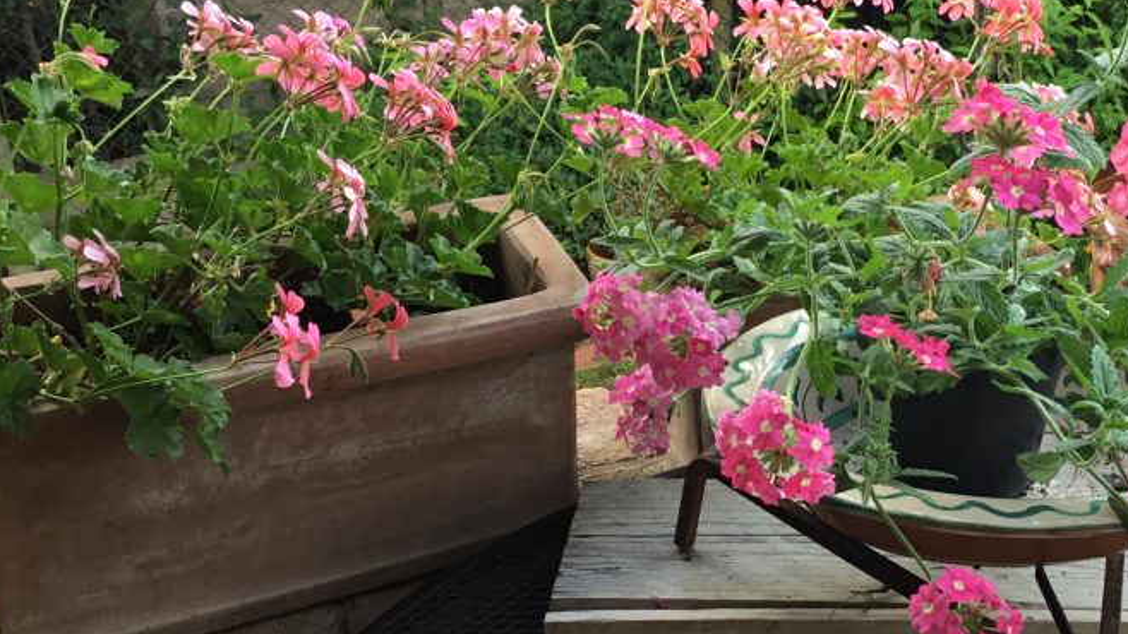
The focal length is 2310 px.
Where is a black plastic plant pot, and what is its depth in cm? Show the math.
Pixel: (971, 434)
Opposite edges: (897, 456), (1041, 415)
Size in pixels = sqrt((1041 - 897)^2 + (456 - 415)^2) = 150 px
Real size: about 9.6 cm
Depth = focal length * real size / size in pixels = 2310 * 9.6 / 150 = 147.8 cm
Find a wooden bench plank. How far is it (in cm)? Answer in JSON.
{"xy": [827, 602], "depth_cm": 160.5}
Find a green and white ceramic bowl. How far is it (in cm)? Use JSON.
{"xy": [962, 516], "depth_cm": 139.7}
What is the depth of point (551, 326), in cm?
164.7
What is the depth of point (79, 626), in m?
1.601
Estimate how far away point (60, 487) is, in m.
1.538
